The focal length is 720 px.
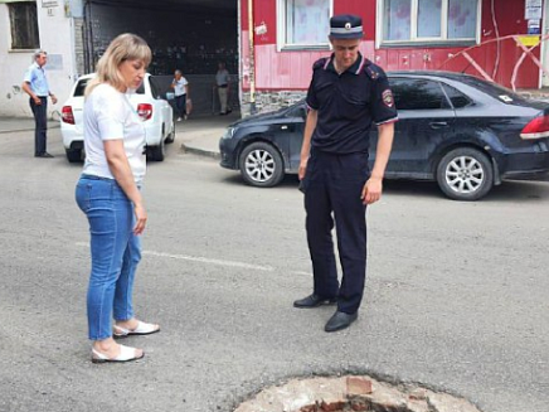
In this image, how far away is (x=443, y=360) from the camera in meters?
4.10

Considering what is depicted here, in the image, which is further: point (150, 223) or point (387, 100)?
point (150, 223)

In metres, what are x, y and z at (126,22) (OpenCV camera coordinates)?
(-4.94, -6.13, 23.78)

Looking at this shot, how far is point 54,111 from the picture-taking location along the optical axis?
22.8 metres

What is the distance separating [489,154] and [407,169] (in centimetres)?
102

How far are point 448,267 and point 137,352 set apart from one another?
2.86 meters

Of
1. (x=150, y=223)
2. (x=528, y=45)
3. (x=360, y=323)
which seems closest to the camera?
(x=360, y=323)

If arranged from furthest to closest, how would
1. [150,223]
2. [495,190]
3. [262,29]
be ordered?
[262,29]
[495,190]
[150,223]

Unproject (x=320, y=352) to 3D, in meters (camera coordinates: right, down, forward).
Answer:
(0.27, 0.85, 4.24)

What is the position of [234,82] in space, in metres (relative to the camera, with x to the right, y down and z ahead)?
(-1.49, -4.62, 26.77)

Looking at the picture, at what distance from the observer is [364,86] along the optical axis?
14.9 ft

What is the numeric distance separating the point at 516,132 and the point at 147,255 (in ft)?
15.9

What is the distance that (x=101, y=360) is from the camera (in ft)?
13.5

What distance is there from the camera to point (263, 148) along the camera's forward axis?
10116 millimetres

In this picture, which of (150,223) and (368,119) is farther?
(150,223)

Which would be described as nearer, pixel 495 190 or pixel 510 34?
pixel 495 190

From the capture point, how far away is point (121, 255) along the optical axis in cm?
404

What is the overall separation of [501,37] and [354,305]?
40.6 feet

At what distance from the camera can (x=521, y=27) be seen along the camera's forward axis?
15.3 m

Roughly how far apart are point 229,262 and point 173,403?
2559 millimetres

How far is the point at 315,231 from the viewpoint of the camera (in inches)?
192

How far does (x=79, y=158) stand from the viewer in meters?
12.8

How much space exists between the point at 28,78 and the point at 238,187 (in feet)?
17.0
